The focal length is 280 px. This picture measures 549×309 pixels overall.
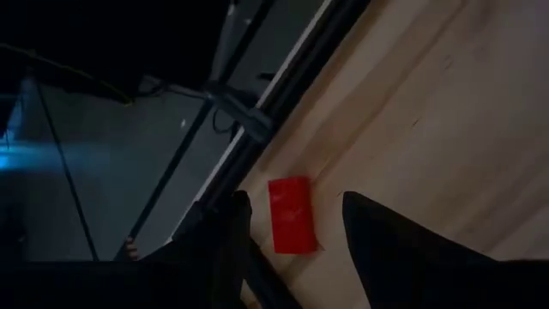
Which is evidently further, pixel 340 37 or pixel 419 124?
pixel 340 37

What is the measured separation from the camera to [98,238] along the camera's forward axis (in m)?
2.304

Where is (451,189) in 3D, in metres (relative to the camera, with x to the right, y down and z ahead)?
(0.116, 0.021, 0.183)

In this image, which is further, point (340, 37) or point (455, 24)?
point (340, 37)

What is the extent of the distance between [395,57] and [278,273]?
209 millimetres

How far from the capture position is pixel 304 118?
254 mm

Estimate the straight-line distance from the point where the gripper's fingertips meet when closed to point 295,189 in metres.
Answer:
0.126

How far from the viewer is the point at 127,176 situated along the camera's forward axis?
2.114 meters

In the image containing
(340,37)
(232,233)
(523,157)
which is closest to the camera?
(232,233)

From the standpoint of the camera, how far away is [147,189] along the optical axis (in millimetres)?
1939

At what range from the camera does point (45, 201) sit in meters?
3.003

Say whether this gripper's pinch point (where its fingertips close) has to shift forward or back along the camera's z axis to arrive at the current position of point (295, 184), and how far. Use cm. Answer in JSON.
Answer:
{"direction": "forward", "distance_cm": 12.6}

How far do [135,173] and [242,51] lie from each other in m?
1.250

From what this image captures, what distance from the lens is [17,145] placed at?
3.615 meters

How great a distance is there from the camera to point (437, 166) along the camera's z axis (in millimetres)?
189

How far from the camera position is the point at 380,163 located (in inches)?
8.31

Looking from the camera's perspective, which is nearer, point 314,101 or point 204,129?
point 314,101

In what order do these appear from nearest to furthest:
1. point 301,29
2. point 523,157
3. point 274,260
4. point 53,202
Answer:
point 523,157, point 274,260, point 301,29, point 53,202

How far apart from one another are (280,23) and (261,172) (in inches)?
48.72

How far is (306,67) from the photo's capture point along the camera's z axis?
24.5 centimetres

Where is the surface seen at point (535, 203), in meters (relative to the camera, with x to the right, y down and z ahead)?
(0.150, 0.027, 0.158)

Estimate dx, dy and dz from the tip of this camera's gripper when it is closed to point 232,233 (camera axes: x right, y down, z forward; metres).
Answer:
(-0.021, 0.001, -0.037)

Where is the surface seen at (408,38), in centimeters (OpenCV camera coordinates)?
(9.9, -8.9, 20.6)

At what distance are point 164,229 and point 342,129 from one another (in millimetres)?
1784

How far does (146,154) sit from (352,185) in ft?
6.603

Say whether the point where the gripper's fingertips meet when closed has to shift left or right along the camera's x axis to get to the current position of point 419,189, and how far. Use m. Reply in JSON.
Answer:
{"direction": "right", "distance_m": 0.091}

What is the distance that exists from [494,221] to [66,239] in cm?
335.3
